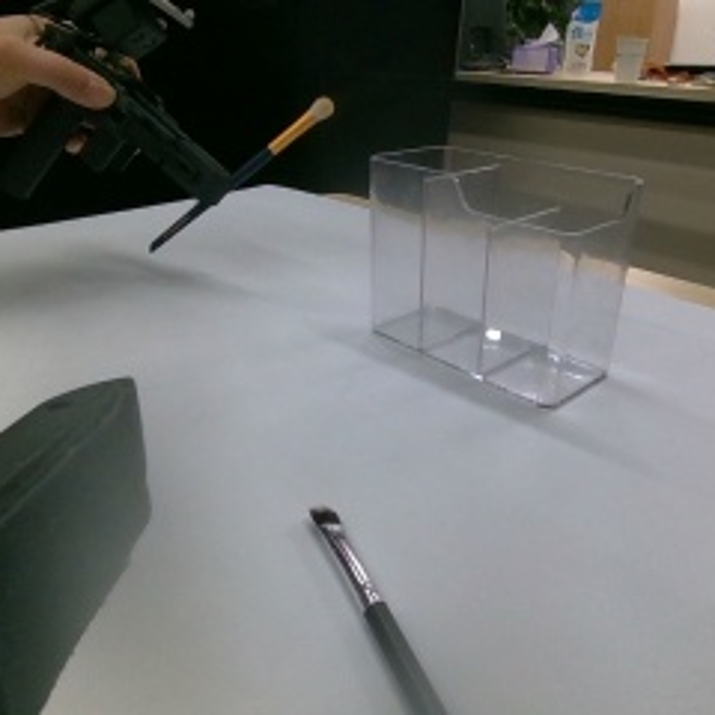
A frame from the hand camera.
Find which of the desk near x=665, y=507 and the thin brush near x=373, y=606 lies farther from the camera. the desk
Depth of the organizer near x=504, y=269 from the viewer? I need it in mm. approx. 293 mm
Tell me if the organizer near x=504, y=269 is wider than 63 mm. (Y/N) Y
Tell me how far it is between the organizer near x=504, y=269 and the thin brush near x=373, y=606. I need it in mm. approx. 162 mm
